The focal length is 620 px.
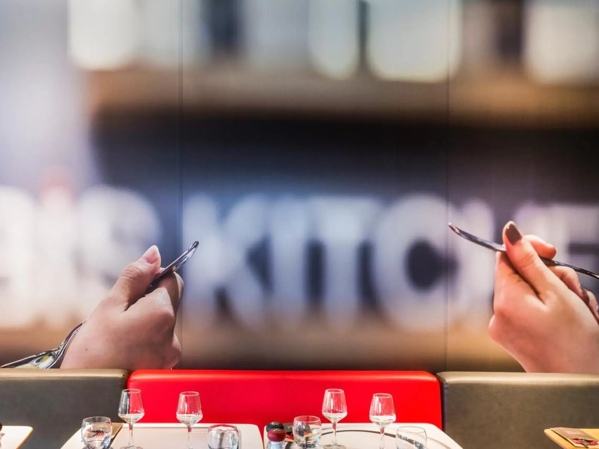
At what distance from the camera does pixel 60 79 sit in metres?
3.01

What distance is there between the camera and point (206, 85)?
3013 mm

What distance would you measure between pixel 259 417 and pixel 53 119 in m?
1.72

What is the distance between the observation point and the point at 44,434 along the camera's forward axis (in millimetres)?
2671

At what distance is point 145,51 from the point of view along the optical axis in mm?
3019

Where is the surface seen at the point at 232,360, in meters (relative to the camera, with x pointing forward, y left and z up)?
(2.96, 0.32, -0.65)

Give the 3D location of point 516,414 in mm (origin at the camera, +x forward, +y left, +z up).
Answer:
(2723, -969, -848)

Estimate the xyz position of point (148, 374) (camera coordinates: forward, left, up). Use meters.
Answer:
(2.75, 0.67, -0.67)

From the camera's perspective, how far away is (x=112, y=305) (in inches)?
116

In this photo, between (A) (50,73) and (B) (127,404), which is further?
(A) (50,73)

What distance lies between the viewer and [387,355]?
9.73ft

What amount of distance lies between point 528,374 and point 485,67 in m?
1.49

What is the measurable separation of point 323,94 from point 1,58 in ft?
5.11

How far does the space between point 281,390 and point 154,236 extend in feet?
3.12

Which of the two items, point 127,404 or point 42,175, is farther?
point 42,175

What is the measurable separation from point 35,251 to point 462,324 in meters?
2.08

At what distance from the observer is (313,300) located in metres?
2.97

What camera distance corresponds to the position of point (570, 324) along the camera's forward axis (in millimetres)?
2955

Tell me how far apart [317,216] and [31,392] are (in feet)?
4.94

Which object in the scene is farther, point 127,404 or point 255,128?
point 255,128

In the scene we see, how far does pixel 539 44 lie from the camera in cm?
306
